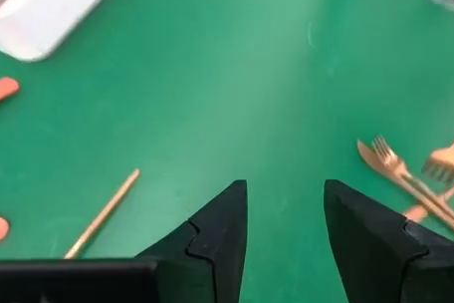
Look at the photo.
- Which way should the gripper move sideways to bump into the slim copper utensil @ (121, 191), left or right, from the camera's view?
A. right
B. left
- B
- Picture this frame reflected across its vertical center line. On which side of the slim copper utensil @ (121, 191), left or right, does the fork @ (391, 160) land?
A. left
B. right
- A
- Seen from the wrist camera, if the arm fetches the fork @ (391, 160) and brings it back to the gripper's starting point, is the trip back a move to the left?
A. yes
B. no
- A
